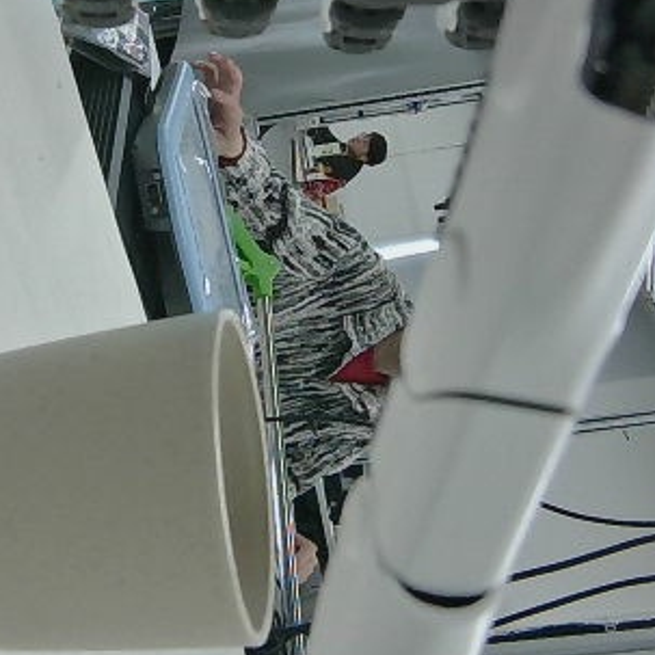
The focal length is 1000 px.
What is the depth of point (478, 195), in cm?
9.0
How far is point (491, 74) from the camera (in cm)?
8.7
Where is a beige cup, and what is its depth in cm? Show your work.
Position in the image: (59, 493)
Edge pixels: (17, 352), (29, 648)
Apparent size = √((29 − 17)² + (648 − 352)²) = 296 px
Physical size ≈ 6.6 cm
Distance = focal length × physical size / apparent size = 1000 × 6.6 / 296 = 22.3 cm
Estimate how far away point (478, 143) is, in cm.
8.9
